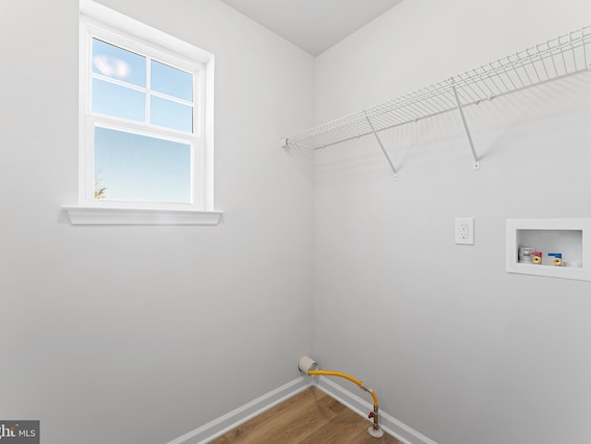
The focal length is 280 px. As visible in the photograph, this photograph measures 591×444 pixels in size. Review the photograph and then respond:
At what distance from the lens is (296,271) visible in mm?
2033

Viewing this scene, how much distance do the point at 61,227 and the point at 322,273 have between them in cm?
150

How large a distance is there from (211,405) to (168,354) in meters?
0.42

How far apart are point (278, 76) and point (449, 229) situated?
1.45 metres

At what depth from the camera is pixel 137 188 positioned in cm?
150

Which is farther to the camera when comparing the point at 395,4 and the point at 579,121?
the point at 395,4

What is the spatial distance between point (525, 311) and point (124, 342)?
5.88 feet

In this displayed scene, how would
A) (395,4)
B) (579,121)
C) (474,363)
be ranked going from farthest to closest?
(395,4) → (474,363) → (579,121)

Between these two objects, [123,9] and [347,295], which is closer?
[123,9]

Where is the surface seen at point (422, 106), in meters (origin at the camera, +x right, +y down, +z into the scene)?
(0.67, -0.61, 1.48)

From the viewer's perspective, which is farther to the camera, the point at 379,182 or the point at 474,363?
the point at 379,182

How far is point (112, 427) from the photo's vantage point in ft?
4.31

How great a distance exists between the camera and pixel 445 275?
141cm

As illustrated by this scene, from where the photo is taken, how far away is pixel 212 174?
5.33 ft

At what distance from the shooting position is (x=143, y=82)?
1513mm

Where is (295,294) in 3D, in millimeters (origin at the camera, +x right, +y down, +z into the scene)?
(3, 523, 2026)

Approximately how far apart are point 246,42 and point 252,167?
78 centimetres

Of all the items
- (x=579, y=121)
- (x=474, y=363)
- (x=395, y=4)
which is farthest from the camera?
(x=395, y=4)

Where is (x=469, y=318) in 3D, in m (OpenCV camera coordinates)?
(0.83, 0.46, 1.32)

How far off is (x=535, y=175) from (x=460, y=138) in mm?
351

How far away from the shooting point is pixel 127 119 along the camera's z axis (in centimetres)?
144

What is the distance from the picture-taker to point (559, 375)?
1085 millimetres

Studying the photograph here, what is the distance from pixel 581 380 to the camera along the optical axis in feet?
3.41
